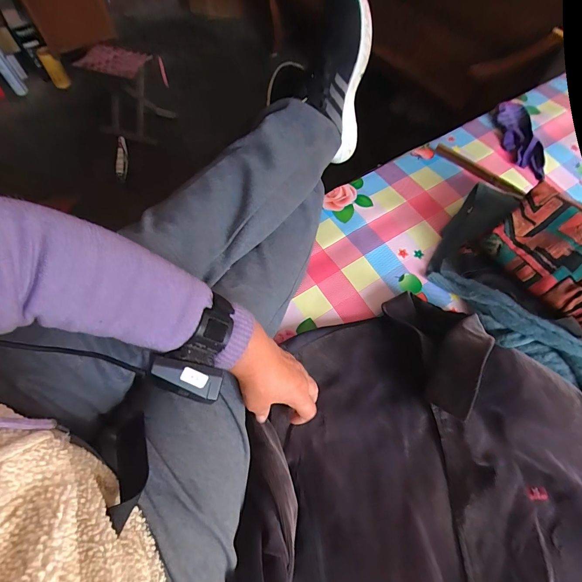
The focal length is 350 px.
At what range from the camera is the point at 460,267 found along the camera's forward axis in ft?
1.899

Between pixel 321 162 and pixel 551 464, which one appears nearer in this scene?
pixel 551 464

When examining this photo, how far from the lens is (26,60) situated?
4.809 ft

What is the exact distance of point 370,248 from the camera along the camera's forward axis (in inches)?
24.47

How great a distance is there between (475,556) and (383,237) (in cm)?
46.8

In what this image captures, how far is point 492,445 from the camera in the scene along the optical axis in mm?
447

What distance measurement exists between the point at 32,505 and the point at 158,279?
17.2cm

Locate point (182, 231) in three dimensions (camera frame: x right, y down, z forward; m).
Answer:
(-0.132, -0.073, 0.423)

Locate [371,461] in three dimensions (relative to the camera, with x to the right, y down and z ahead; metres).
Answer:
(0.108, 0.228, 0.467)

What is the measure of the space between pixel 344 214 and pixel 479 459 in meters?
0.434

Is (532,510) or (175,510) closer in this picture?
(175,510)

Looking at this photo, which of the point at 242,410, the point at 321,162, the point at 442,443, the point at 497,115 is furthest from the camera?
the point at 497,115

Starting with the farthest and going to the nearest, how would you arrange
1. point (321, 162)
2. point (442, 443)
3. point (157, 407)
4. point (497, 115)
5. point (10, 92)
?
point (10, 92) > point (497, 115) > point (321, 162) > point (442, 443) > point (157, 407)

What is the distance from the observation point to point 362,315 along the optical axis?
56.1 centimetres

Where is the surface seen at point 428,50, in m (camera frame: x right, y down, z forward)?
(0.397, -0.696, 1.009)

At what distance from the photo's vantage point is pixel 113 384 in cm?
38.0

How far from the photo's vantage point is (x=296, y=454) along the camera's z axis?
1.500 feet

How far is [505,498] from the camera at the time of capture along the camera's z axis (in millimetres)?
427

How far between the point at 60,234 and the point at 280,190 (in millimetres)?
320

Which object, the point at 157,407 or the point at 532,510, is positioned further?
the point at 532,510

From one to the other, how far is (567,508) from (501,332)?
0.748ft

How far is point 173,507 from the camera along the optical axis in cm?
32.4

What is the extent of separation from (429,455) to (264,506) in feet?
0.762
